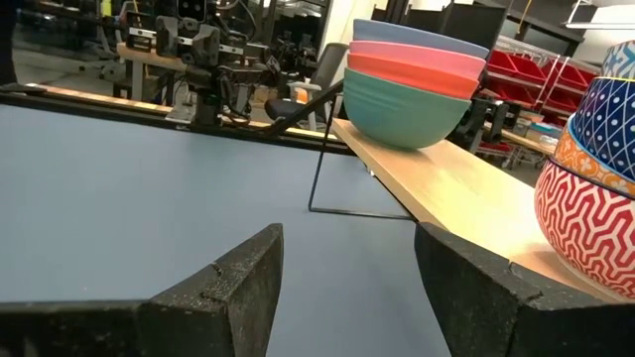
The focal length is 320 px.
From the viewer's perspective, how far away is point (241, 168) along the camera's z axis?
1.941ft

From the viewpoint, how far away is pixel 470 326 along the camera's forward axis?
7.4 centimetres

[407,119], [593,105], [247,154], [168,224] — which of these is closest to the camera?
[593,105]

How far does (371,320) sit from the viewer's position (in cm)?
31.4

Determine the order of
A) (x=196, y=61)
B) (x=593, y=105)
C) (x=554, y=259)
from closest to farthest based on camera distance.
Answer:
(x=593, y=105)
(x=554, y=259)
(x=196, y=61)

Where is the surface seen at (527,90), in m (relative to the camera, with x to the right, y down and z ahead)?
(1.696, -0.749, 2.603)

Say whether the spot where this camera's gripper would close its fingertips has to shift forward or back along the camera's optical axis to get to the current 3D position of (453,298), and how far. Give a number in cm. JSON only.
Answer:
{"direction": "back", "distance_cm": 2.8}

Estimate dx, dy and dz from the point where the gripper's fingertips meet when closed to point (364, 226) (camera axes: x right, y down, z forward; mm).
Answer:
(59, 50, 390)

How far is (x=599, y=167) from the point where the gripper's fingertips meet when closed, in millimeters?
134

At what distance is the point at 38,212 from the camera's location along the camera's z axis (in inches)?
13.20

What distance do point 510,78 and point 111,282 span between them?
2957 mm

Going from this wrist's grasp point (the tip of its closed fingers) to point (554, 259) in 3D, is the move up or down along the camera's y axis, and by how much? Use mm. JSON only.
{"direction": "down", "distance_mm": 27}

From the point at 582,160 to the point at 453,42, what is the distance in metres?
0.185

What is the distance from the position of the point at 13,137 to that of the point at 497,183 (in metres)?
0.666

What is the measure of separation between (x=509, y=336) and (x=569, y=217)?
0.142 metres

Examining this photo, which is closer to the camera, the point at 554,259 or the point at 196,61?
the point at 554,259

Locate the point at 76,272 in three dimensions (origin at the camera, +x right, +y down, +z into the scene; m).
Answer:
(-0.211, 0.078, 0.275)

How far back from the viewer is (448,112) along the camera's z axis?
31.2 cm

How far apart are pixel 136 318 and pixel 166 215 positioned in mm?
393

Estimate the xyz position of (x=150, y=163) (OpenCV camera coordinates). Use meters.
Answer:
(-0.274, -0.031, 0.515)

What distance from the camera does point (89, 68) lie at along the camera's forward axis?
10.207ft

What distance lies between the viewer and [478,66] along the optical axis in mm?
315

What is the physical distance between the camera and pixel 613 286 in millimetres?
157

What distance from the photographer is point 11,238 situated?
0.293 metres

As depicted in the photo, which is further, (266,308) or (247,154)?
(247,154)

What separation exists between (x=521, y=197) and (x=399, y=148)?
0.129 meters

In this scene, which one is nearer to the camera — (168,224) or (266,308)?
(266,308)
